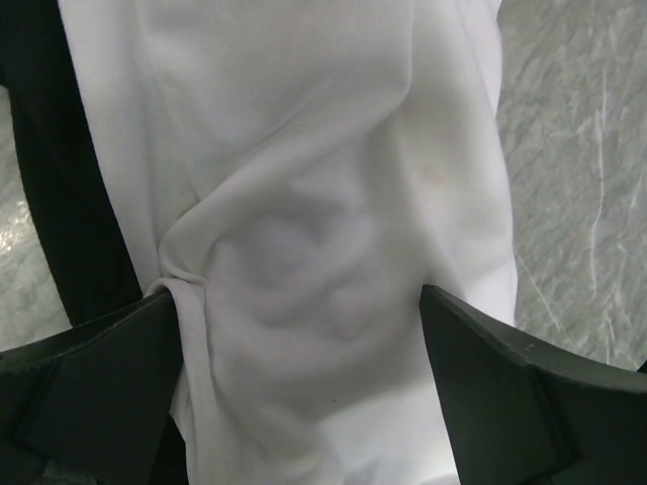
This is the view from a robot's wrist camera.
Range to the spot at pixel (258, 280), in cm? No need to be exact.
13 cm

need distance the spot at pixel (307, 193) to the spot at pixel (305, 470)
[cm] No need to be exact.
10 cm

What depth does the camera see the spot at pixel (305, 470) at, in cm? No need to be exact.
14 cm

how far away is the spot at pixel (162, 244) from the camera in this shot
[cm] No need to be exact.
12 cm

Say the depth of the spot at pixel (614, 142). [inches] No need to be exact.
9 in

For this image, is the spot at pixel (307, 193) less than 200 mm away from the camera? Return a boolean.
true

